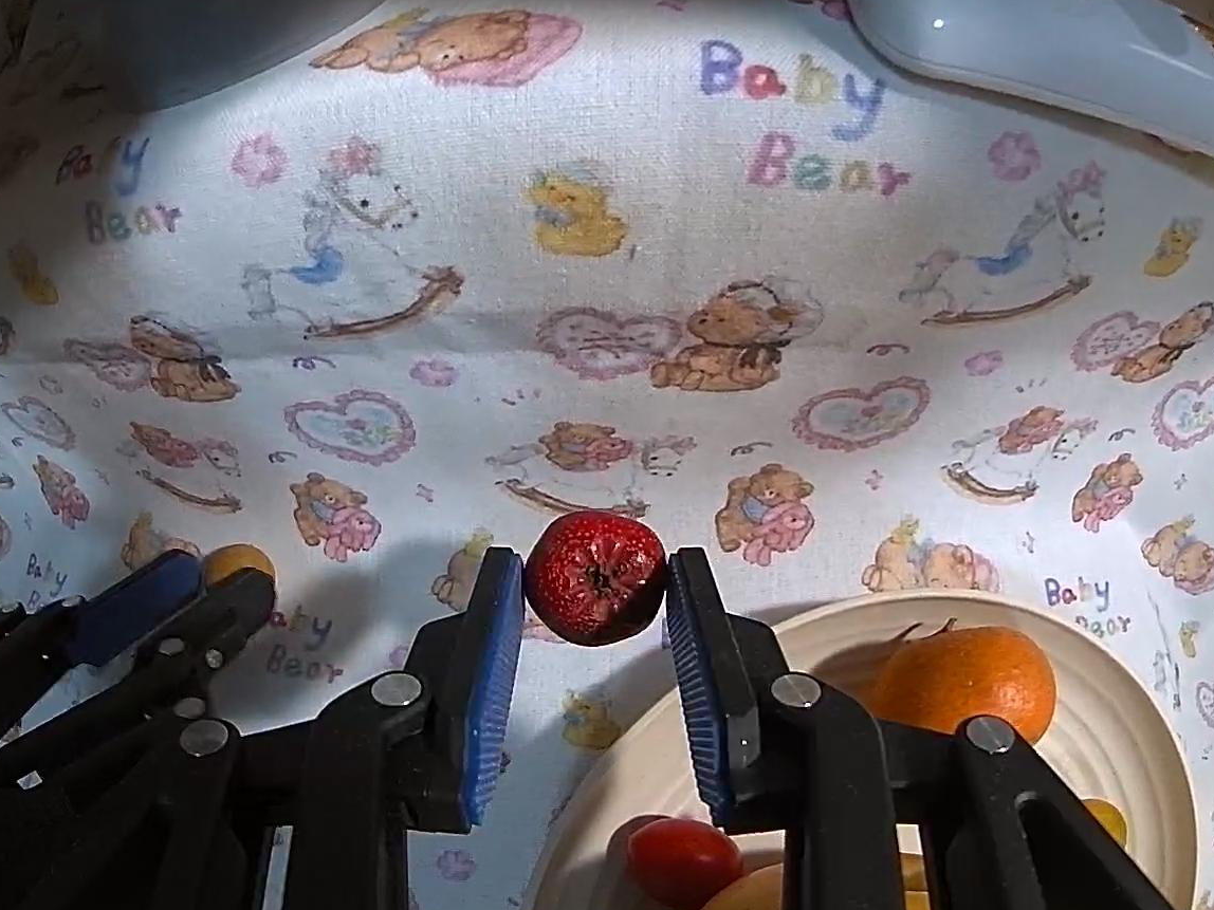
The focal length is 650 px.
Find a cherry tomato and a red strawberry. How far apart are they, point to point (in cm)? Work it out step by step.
Cherry tomato: pixel (684, 848), depth ≈ 12.3 cm
Red strawberry: pixel (594, 580), depth ≈ 11.6 cm
Difference across the image ≈ 7.4 cm
Depth difference = 12.3 - 11.6 = 0.7 cm
Total distance = √(difference across the image² + depth difference²) = √(7.4² + 0.7²) = 7.4 cm
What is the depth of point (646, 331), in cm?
12.9
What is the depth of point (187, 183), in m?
0.098
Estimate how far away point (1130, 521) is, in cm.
17.9
